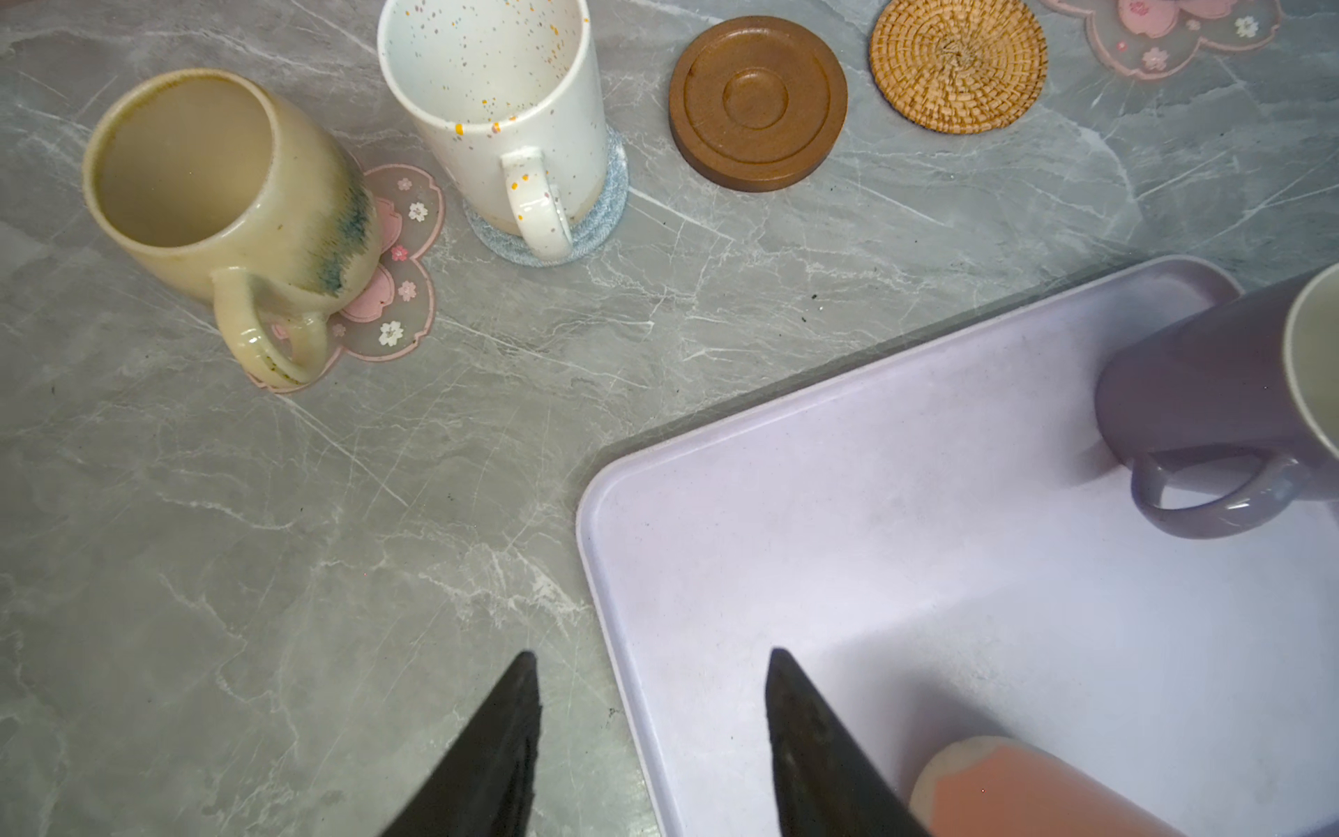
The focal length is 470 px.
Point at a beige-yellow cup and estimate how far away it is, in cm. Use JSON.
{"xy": [225, 190], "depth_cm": 24.8}
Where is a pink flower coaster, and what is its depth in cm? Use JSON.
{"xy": [379, 329], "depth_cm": 28.1}
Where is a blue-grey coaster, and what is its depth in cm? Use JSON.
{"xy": [593, 231], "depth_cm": 28.2}
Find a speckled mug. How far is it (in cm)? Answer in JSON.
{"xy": [490, 71], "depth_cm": 25.1}
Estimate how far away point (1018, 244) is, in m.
0.28
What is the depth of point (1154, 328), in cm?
26.3
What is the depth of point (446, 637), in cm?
25.1
